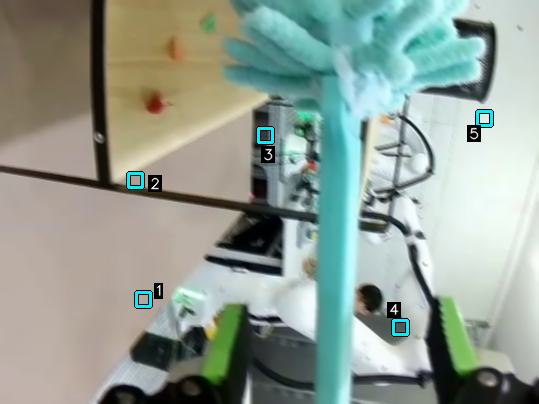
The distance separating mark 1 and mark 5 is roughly 3.41 metres.
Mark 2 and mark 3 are 1.91 metres apart.
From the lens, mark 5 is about 3.29 metres away.
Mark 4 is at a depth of 4.26 metres.
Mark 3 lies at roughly 2.49 metres from the camera.
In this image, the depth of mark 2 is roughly 0.62 metres.
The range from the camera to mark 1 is 0.69 metres.
